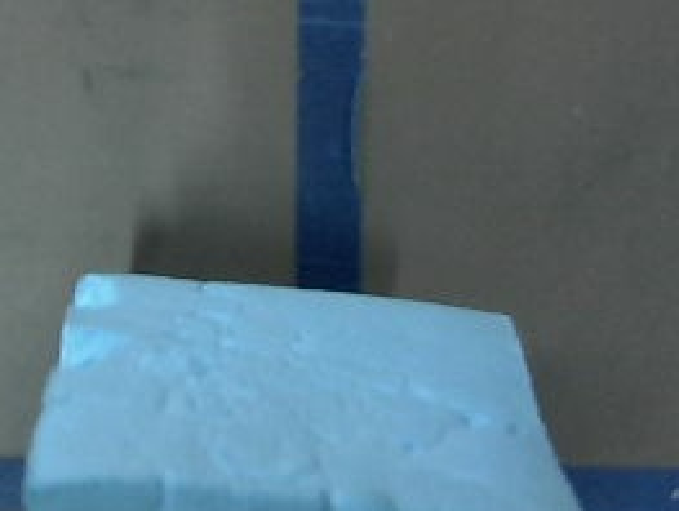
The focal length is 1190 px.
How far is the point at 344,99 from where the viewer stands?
0.606 feet

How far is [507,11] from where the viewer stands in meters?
0.182

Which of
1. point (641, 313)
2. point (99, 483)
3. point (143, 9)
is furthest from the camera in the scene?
point (641, 313)

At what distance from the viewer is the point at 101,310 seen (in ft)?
0.545

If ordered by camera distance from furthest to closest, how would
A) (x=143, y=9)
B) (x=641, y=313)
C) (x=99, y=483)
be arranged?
(x=641, y=313) > (x=143, y=9) > (x=99, y=483)

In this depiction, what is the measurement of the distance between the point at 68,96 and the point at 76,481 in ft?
0.242

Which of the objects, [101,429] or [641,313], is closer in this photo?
[101,429]

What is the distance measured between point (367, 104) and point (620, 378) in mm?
62

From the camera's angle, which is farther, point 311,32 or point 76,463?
point 311,32

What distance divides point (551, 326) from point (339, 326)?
0.043 meters

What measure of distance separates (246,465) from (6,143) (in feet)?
0.250

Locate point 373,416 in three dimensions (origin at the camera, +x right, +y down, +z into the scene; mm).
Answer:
(4, 19, 149)

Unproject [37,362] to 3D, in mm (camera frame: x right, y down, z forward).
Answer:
(-50, 18, 196)

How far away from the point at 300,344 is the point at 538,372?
2.07 inches

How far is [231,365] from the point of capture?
15.7 centimetres

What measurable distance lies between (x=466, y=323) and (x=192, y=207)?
0.046m

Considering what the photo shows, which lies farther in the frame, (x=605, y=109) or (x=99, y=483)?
(x=605, y=109)

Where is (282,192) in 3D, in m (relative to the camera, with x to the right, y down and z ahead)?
(-0.009, -0.010, 0.189)

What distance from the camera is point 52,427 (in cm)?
13.6

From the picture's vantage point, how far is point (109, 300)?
169 millimetres

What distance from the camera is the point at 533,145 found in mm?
189

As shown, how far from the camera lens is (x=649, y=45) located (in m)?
0.185

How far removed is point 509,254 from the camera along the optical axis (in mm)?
195
